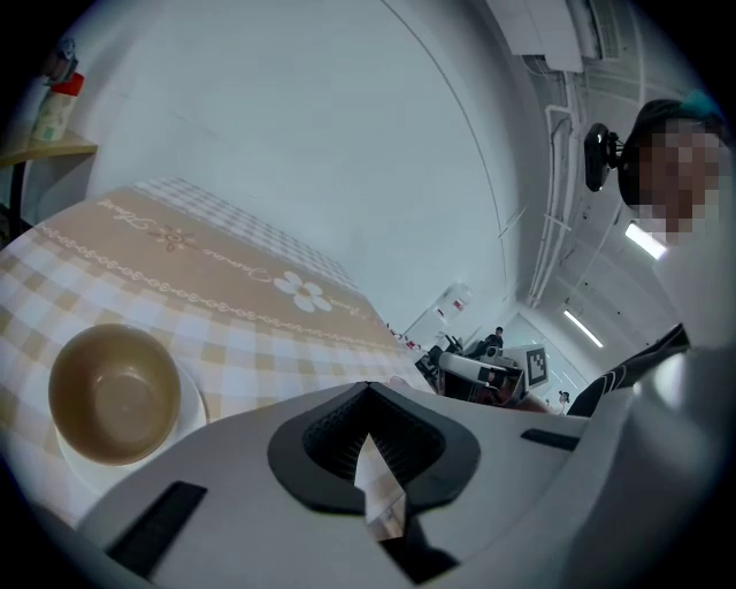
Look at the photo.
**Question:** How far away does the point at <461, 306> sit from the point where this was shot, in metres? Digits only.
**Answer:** 1.834

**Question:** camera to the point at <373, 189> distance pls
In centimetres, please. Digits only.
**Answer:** 91.1

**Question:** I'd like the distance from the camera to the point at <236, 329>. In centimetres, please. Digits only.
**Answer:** 23.6

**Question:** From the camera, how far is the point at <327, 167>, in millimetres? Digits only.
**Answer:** 744

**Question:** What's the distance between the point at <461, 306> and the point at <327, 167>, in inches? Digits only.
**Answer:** 72.7

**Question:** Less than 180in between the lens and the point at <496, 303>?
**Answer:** yes

